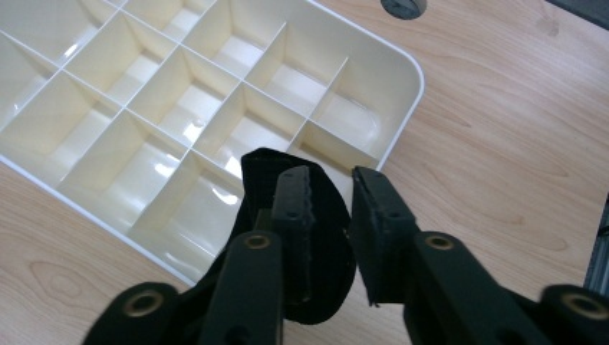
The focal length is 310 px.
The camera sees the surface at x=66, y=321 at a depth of 0.226 metres.
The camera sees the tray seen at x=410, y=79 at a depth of 0.220 metres.
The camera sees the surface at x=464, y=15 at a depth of 0.321 metres.
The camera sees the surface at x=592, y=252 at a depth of 0.265 metres.
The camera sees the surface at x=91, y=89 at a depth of 0.239 metres.
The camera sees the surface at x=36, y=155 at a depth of 0.248 metres.
